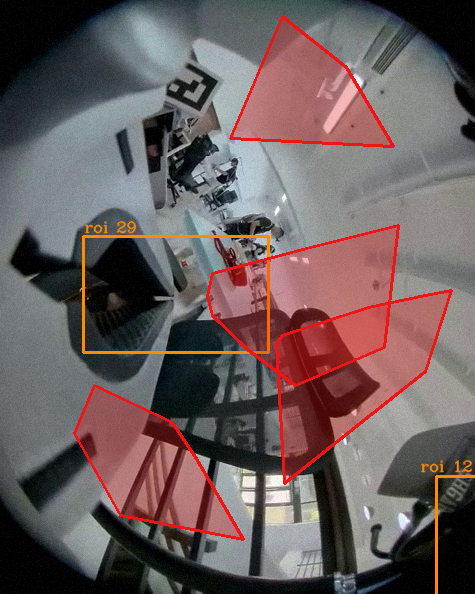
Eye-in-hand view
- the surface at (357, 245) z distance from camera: 9 feet
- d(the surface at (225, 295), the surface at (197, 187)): 8 feet
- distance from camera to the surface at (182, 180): 5 feet
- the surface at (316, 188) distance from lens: 8 feet
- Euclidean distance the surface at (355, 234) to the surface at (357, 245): 1 foot
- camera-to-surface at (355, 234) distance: 8 feet
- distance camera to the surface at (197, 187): 6 feet
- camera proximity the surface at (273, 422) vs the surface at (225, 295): The surface at (273, 422)
